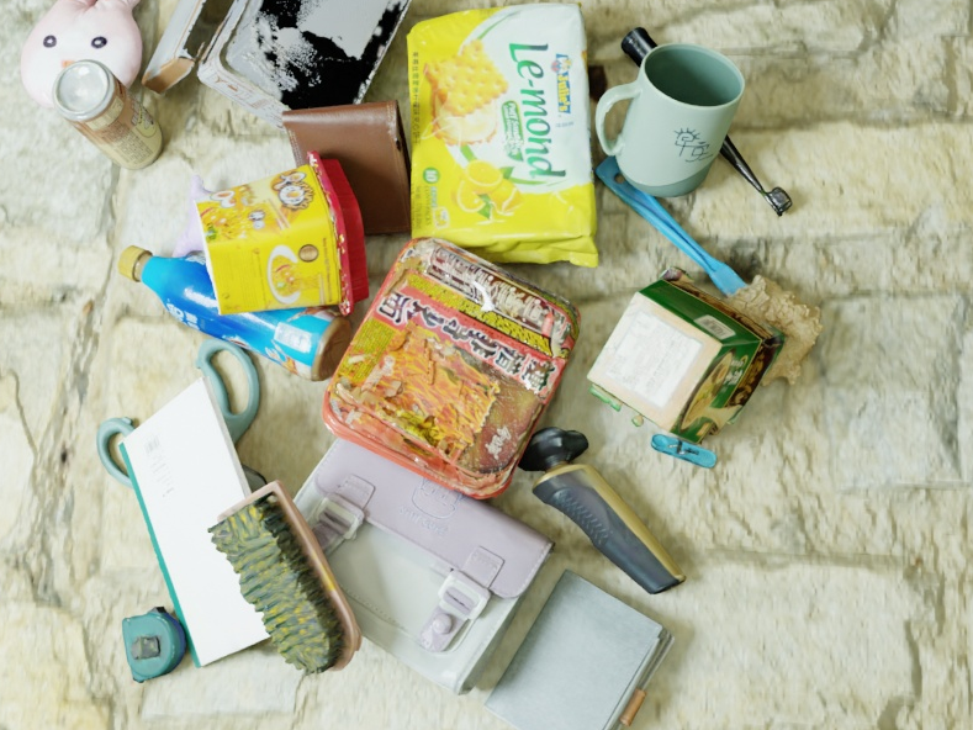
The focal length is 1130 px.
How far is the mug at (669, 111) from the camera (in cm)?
93.3
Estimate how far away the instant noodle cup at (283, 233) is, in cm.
93.6
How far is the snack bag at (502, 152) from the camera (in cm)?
98.8
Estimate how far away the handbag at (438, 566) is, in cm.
91.0
